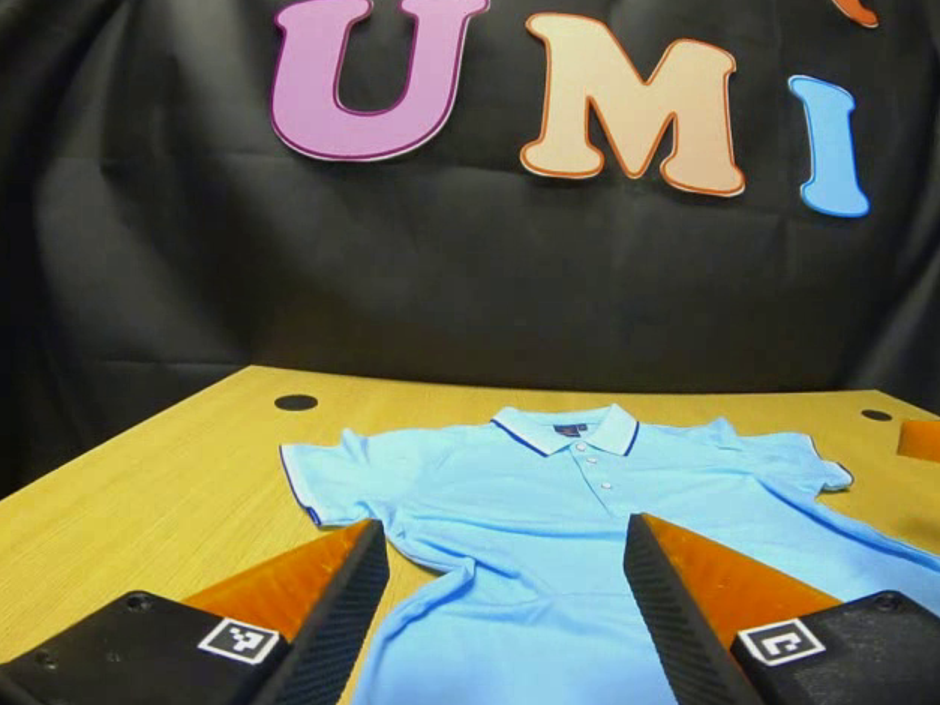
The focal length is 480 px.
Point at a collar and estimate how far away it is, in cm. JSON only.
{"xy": [610, 435], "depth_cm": 49.4}
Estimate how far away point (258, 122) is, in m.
0.546
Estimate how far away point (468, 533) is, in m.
0.295
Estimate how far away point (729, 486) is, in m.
0.364
